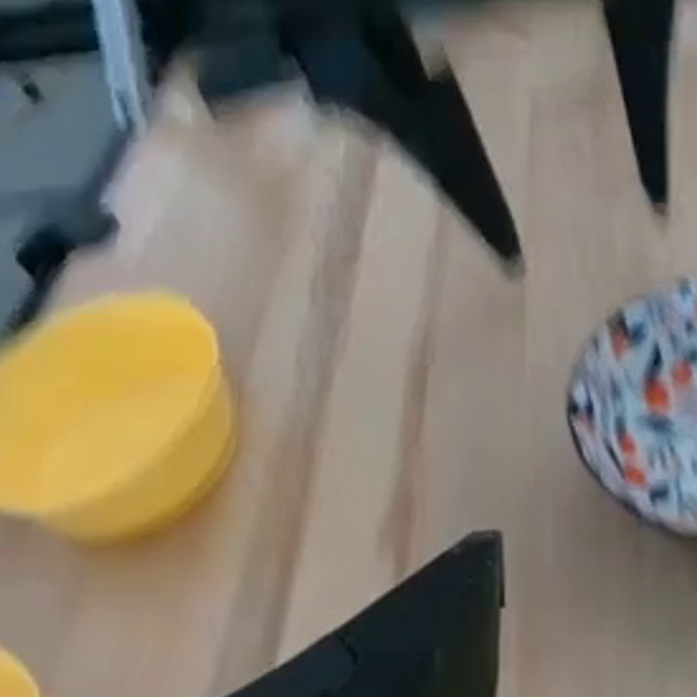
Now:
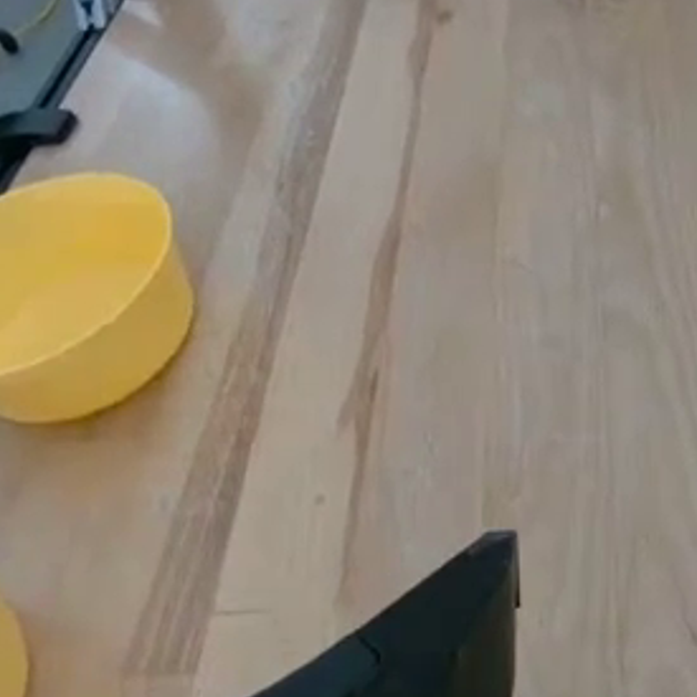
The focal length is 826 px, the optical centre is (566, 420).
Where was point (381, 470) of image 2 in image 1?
hidden
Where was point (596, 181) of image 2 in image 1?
[618, 290]
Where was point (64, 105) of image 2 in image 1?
[106, 208]
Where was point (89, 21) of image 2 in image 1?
[127, 117]
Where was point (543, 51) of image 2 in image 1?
[563, 152]
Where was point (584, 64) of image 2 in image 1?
[603, 166]
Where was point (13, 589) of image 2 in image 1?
out of view
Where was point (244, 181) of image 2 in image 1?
[279, 287]
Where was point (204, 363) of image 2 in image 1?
[247, 478]
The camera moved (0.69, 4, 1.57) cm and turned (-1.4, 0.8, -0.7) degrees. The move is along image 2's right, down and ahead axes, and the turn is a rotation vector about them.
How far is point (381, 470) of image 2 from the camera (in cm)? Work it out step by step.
Same point in image 1: hidden, so can't triangulate
Depth by eye ≈ 31.0 cm
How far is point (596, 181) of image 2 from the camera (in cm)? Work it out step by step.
Same point in image 1: (618, 290)
Lens distortion: small
Without the rotation = (618, 290) rotated by (1.4, -0.8, 0.7) degrees = (608, 270)
Shift in y = 270 − 181 = 89 px
Pixels from centre = 270 − 420 = -150 px
Depth = (focal length × move down − pixels from centre × move ahead) ÷ shift = (826 × 4 − (-150) × 1.57) ÷ 89 = (3304 − (-235.5)) ÷ 89 = 3539.5 ÷ 89 = 39.8 cm
